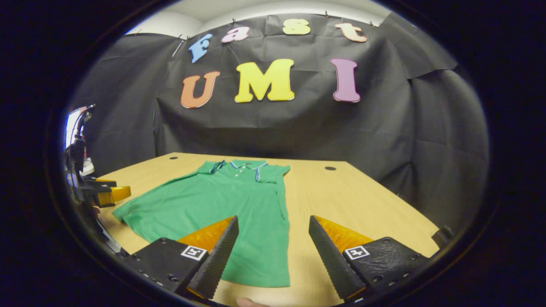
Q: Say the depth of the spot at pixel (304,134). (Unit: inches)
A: 29.8in
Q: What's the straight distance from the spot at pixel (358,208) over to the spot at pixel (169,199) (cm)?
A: 49.7cm
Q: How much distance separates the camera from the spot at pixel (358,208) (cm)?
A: 28.9cm
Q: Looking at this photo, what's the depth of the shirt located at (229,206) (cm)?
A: 31.2cm
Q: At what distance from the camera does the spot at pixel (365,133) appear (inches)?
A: 26.1in
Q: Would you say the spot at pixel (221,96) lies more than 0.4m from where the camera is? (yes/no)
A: Yes
